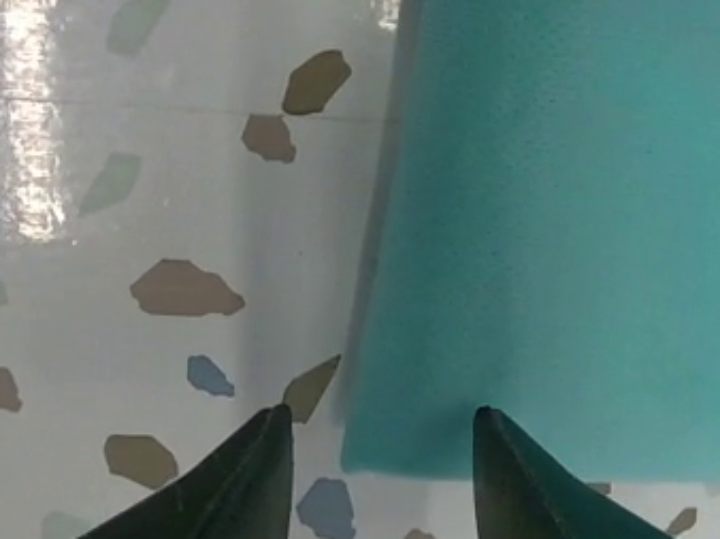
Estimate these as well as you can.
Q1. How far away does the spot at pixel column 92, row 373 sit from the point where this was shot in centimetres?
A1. 16.6

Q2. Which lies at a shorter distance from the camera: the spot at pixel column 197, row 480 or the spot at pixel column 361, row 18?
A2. spot at pixel column 197, row 480

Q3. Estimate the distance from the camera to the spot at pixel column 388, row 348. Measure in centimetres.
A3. 16.4

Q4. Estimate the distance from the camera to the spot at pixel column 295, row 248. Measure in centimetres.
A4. 16.1

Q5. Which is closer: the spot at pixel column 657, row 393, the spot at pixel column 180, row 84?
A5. spot at pixel column 180, row 84

